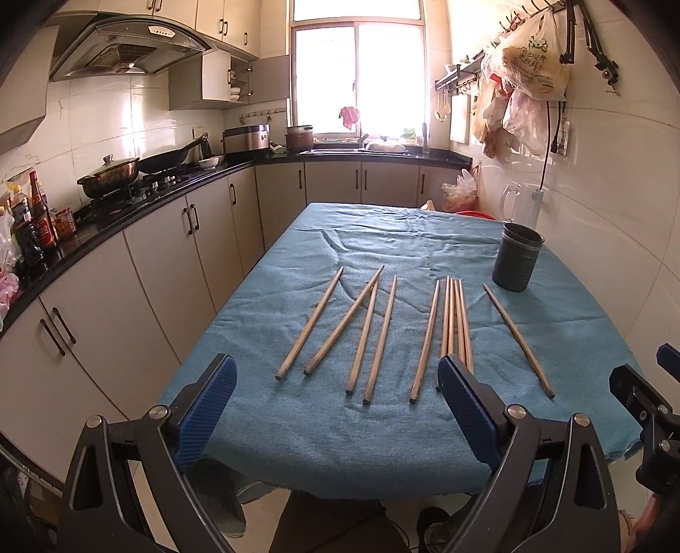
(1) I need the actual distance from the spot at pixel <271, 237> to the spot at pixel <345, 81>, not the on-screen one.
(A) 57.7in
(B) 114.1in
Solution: (A)
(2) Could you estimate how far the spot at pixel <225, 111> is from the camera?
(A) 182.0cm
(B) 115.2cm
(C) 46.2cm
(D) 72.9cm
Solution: (A)
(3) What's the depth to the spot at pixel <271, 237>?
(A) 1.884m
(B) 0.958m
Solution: (A)
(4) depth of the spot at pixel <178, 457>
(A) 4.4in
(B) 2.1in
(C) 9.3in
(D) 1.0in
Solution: (B)
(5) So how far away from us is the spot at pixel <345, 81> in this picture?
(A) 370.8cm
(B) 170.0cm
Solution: (B)
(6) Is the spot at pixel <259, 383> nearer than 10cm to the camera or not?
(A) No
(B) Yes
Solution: (A)
